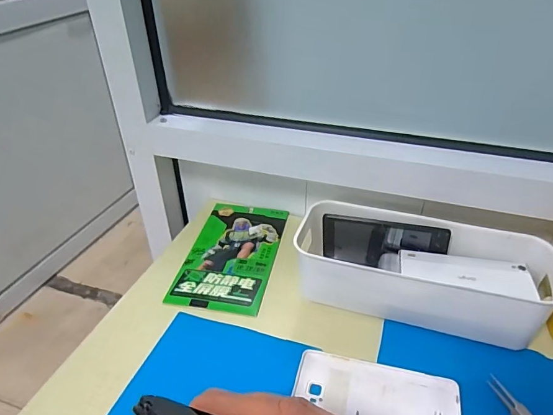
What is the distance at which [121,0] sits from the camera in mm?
457

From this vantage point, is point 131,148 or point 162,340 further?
point 131,148

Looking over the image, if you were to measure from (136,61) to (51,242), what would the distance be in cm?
122.0

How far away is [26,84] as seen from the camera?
4.372 feet

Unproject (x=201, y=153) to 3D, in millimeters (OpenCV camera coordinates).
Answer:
(-103, -73, 579)

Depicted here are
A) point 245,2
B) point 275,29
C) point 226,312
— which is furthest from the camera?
point 275,29

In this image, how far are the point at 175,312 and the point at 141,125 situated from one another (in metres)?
0.245

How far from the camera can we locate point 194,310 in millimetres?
450

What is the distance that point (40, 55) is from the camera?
1341 millimetres

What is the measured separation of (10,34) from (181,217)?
1006mm

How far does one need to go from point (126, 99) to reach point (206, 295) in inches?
10.20

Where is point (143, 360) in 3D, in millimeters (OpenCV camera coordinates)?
(-128, 147, 398)

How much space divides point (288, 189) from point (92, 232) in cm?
127.8

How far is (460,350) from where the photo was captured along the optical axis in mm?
402

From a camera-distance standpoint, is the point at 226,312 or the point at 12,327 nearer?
the point at 226,312

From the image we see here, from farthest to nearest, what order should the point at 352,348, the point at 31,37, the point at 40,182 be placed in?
the point at 40,182, the point at 31,37, the point at 352,348

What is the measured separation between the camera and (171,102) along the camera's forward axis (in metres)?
0.562

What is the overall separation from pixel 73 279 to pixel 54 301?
0.130m

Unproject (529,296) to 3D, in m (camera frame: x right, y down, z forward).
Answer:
(0.239, 0.084, 0.387)

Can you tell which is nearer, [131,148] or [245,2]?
[131,148]

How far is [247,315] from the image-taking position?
1.458ft

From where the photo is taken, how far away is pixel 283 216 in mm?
582

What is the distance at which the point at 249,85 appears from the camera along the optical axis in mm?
775
